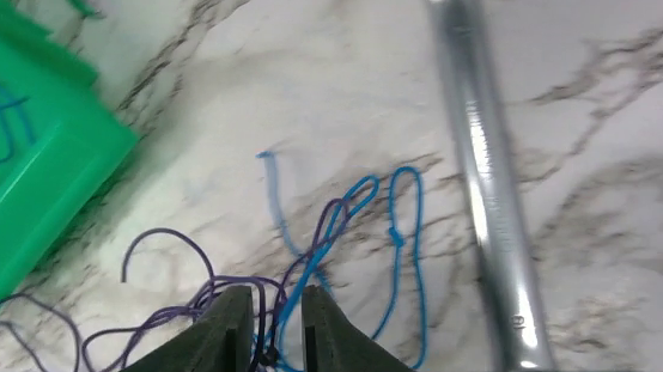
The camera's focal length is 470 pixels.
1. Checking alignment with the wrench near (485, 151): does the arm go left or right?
right
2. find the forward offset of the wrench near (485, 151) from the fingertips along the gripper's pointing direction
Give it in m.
approx. 0.058 m
